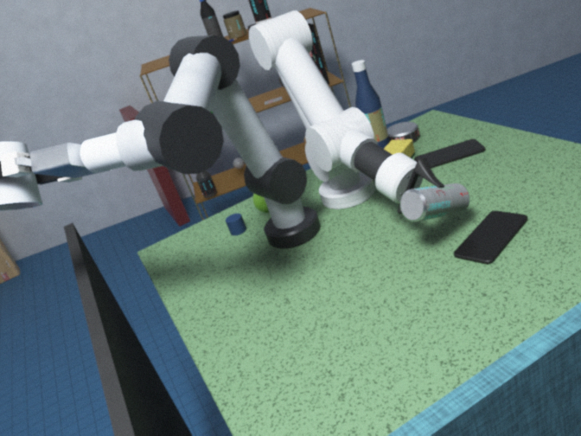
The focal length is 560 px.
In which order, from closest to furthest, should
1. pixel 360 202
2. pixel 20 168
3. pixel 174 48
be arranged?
pixel 20 168 → pixel 174 48 → pixel 360 202

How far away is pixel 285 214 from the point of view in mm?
1096

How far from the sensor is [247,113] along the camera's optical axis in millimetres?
994

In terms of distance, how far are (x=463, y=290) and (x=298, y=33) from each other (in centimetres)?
62.1

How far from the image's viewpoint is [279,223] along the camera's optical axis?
1.112 metres

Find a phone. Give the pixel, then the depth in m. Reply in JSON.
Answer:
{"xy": [490, 237], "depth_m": 0.921}

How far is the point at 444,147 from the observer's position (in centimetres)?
128.1

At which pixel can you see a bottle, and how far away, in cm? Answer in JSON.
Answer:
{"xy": [370, 104], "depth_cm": 130.3}

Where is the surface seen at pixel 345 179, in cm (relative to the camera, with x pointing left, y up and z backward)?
(-11.6, 8.1, -117.4)

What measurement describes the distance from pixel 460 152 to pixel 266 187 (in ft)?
1.550

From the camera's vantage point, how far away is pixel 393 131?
138.9cm

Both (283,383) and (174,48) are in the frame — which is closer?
(283,383)

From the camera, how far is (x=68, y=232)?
1.197 m

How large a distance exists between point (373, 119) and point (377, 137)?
0.155 feet

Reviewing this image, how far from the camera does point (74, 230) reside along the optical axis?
1195mm

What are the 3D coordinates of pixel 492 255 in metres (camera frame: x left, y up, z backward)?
(-0.324, -0.060, -0.877)

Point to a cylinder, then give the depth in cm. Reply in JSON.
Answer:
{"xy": [236, 224], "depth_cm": 121.5}

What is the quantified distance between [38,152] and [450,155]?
33.15 inches

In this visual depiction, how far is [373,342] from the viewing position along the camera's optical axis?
803mm

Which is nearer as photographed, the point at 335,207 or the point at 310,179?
the point at 335,207
